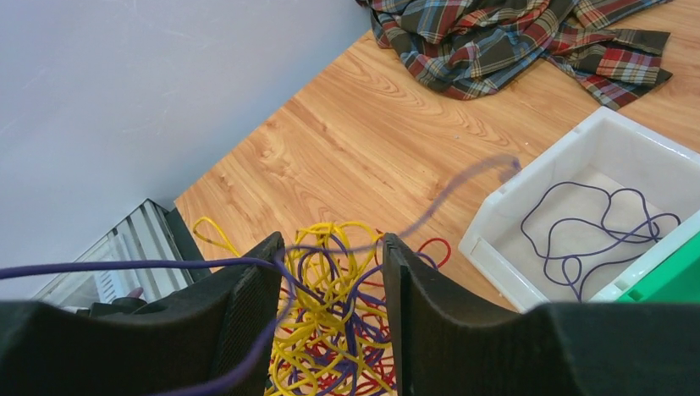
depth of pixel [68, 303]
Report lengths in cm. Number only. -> 57.0
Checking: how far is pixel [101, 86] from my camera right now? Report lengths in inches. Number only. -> 19.3
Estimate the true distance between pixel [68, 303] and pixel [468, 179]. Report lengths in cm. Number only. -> 63.0
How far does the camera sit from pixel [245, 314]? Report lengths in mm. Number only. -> 93
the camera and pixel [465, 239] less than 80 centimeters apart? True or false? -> true
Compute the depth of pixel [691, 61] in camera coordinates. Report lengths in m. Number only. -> 0.405
